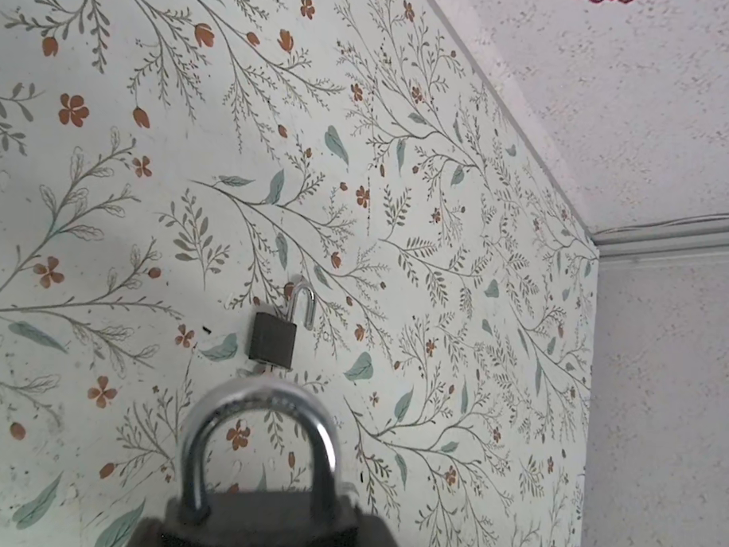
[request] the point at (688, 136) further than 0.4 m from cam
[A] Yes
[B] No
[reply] A
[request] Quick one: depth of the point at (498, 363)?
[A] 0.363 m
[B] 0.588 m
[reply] B
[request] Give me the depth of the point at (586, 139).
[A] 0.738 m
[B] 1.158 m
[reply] A
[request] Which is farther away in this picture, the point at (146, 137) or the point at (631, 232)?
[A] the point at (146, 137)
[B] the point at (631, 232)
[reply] B
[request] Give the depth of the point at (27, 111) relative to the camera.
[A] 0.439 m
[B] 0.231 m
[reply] B
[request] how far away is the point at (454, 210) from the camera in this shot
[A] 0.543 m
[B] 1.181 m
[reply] A
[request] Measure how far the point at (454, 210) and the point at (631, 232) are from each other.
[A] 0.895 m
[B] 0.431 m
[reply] B
